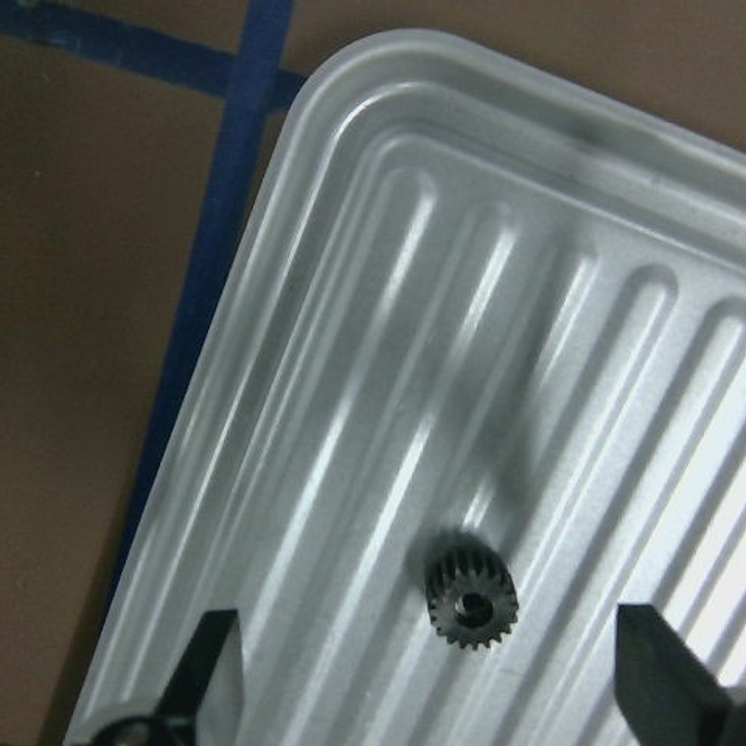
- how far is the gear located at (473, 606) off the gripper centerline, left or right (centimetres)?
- Compared with the fingertips, the gear located at (473, 606) sits off to the side by 1.2 centimetres to the right.
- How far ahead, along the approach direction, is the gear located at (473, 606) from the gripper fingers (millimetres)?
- Only counting the approach direction, the gear located at (473, 606) is forward of the fingertip plane by 11 millimetres.
